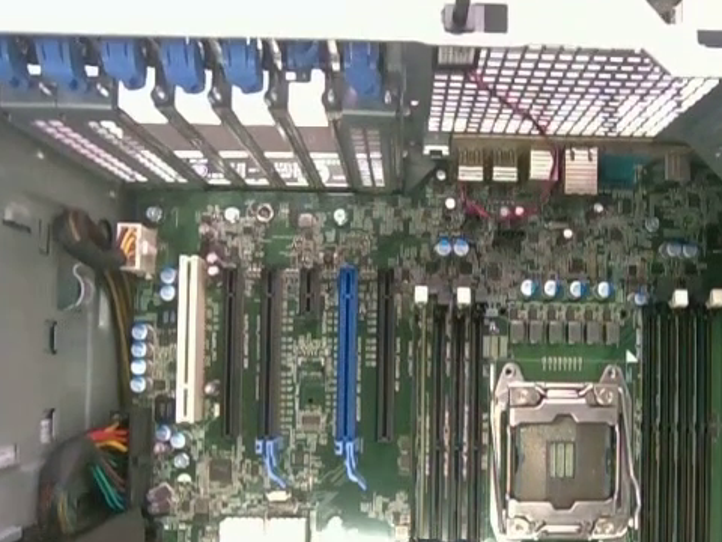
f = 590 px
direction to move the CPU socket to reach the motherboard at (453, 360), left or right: left
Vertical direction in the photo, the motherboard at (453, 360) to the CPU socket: down.
